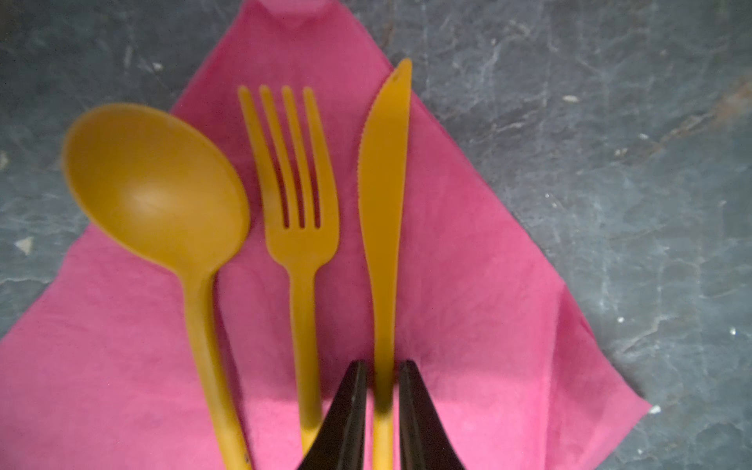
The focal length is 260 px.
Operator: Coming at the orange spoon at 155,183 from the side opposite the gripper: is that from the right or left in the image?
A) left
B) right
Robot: A) left
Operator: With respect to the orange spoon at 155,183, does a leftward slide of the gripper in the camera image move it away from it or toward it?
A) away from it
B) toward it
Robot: B) toward it
